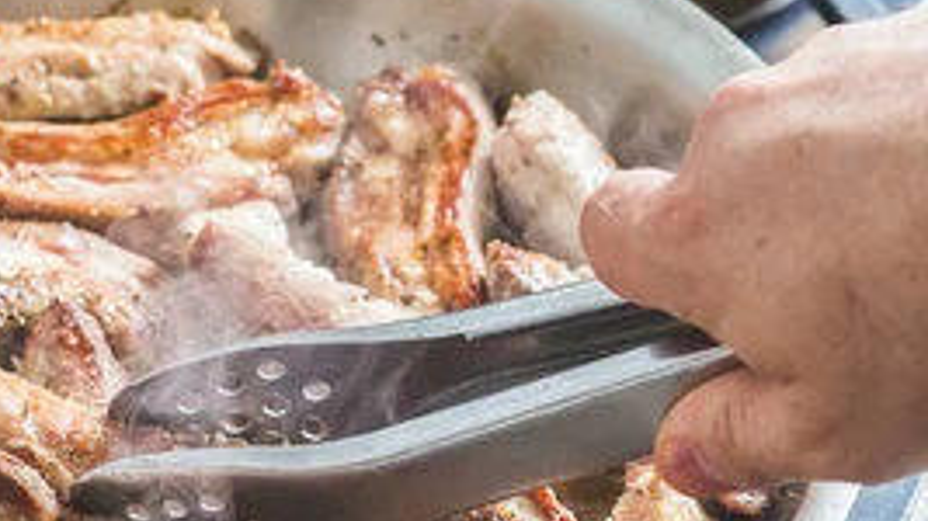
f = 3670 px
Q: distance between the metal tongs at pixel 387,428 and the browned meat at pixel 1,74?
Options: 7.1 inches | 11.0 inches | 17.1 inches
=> 7.1 inches
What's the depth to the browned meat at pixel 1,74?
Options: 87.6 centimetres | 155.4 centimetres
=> 87.6 centimetres
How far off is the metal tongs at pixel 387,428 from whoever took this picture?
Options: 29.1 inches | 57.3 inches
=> 29.1 inches
